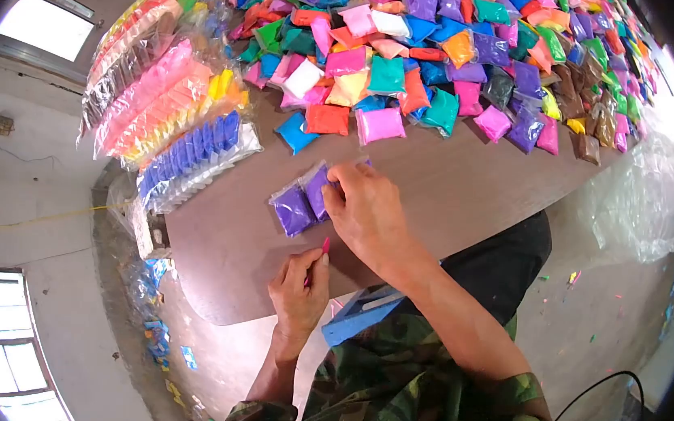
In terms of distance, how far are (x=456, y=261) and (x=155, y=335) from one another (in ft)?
6.390

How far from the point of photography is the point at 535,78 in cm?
24.4

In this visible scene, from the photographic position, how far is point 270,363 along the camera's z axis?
0.322 m

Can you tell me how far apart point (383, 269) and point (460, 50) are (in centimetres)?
33.0

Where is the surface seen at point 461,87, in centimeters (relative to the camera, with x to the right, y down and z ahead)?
(18.7, -18.6, 30.6)

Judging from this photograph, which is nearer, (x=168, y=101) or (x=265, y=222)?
(x=168, y=101)

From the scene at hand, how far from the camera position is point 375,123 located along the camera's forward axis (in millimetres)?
341

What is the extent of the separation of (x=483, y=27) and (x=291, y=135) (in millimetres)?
373

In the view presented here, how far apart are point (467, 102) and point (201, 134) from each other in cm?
41.6

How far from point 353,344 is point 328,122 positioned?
0.370 meters

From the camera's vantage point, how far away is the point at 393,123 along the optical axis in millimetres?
335

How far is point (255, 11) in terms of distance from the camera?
0.379 meters

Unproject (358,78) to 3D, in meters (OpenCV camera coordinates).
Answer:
(0.032, -0.188, 0.318)

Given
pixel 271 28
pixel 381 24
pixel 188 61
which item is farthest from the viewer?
pixel 271 28

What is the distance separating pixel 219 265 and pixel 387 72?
43.4 cm

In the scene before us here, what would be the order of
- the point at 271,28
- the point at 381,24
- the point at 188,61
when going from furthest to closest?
the point at 271,28
the point at 381,24
the point at 188,61

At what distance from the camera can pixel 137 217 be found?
1.156 meters

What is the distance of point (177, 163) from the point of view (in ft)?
1.155

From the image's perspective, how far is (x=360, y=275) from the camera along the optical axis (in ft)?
1.180

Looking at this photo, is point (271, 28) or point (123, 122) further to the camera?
point (271, 28)

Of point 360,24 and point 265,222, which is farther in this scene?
point 265,222

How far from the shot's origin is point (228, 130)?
1.139 ft

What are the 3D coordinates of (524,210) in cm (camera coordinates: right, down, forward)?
(28.1, -0.1, 29.5)
